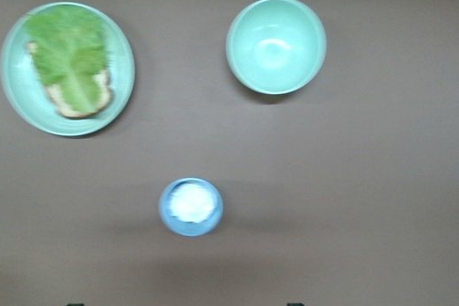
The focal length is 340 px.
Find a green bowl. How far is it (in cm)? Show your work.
Position in the image: (277, 40)
Edge pixels: (226, 45), (325, 45)
Span in the image = 325 − 226 = 99 px
Actual span ≈ 14.0 cm
Depth = focal length × actual span ÷ span in the image = 340 × 14.0 ÷ 99 = 48.1 cm
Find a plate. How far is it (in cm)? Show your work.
Position in the image: (25, 91)
Edge pixels: (0, 69), (134, 69)
Span in the image = 134 − 0 = 134 px
Actual span ≈ 20.5 cm
Depth = focal length × actual span ÷ span in the image = 340 × 20.5 ÷ 134 = 52.0 cm
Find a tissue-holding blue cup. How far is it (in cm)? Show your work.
Position in the image: (191, 204)
Edge pixels: (158, 207), (222, 207)
Span in the image = 222 − 158 = 64 px
Actual span ≈ 10.0 cm
Depth = focal length × actual span ÷ span in the image = 340 × 10.0 ÷ 64 = 53.1 cm
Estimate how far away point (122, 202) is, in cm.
55.8
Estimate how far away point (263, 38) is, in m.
0.516
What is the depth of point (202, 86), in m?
0.538
